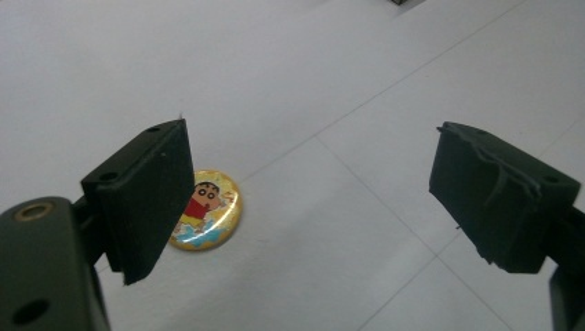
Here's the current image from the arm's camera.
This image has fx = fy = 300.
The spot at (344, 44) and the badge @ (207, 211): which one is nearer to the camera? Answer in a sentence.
Comparing the spot at (344, 44) and the badge @ (207, 211), the smaller distance from the camera belongs to the badge @ (207, 211).
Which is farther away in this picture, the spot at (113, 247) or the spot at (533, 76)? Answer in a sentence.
Of the spot at (113, 247) and the spot at (533, 76), the more remote from the camera is the spot at (533, 76).
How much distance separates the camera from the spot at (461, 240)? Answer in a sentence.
In camera coordinates, the spot at (461, 240) has a depth of 14.8 cm.
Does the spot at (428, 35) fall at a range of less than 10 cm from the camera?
No
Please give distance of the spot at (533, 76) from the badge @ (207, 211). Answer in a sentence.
A straight line from the spot at (533, 76) to the badge @ (207, 211) would be 23.2 cm long.
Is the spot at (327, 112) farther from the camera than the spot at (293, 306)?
Yes
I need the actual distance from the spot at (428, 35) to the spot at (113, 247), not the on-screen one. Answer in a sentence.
The actual distance between the spot at (428, 35) and the spot at (113, 247) is close to 25.0 cm.
